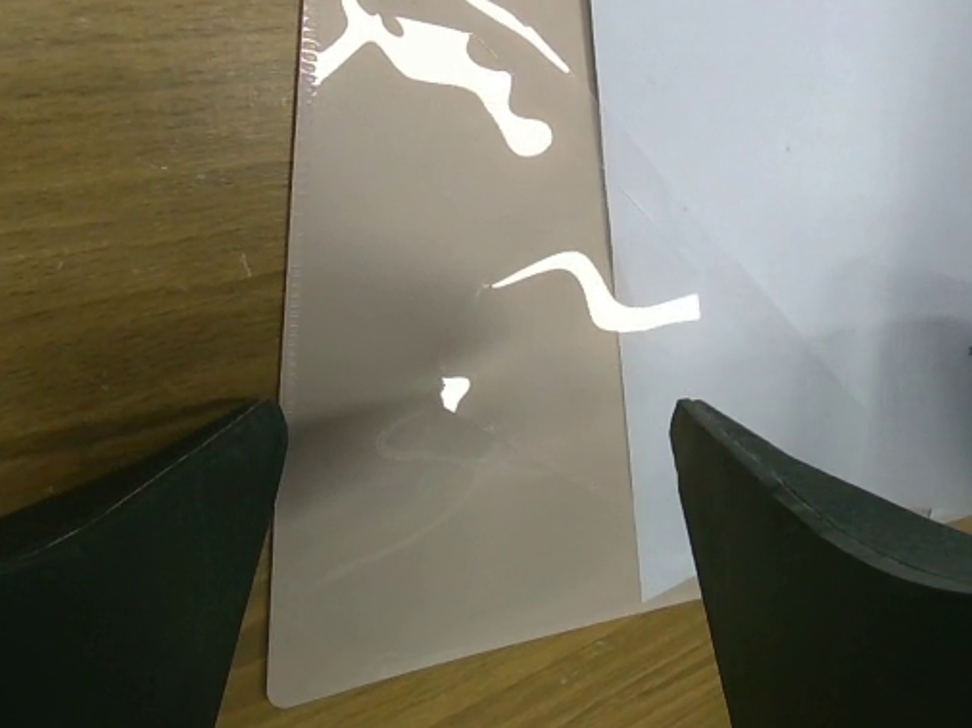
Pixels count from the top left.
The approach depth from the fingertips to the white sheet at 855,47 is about 12.9 centimetres.
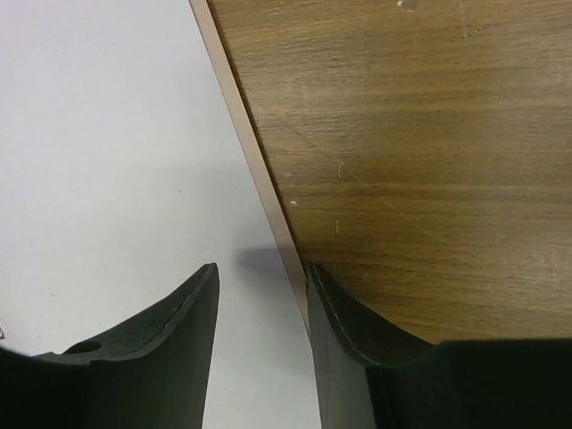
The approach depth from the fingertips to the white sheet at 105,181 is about 4.6 centimetres.
